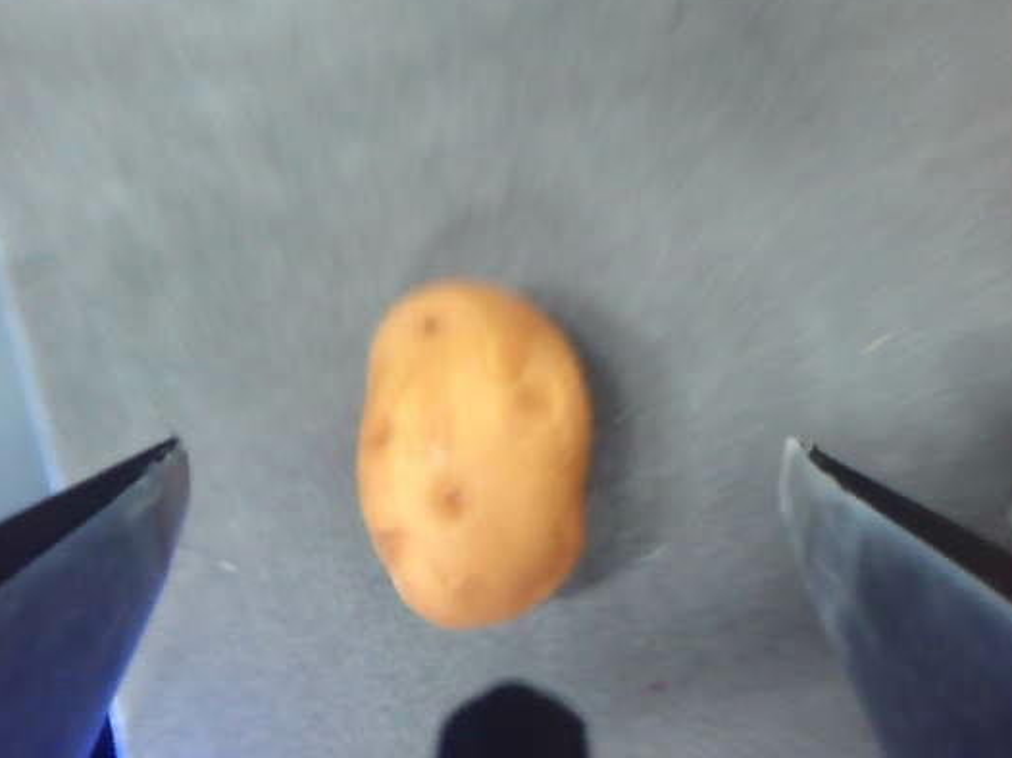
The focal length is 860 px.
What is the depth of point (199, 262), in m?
0.289
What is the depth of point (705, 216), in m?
0.278
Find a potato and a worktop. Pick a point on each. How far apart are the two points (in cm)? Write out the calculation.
Potato: pixel (474, 449), depth ≈ 21.1 cm
Worktop: pixel (680, 124), depth ≈ 28.8 cm
Difference across the image ≈ 11.5 cm
Depth difference = 28.8 - 21.1 = 7.7 cm
Total distance = √(difference across the image² + depth difference²) = √(11.5² + 7.7²) = 13.8 cm
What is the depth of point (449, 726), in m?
0.243
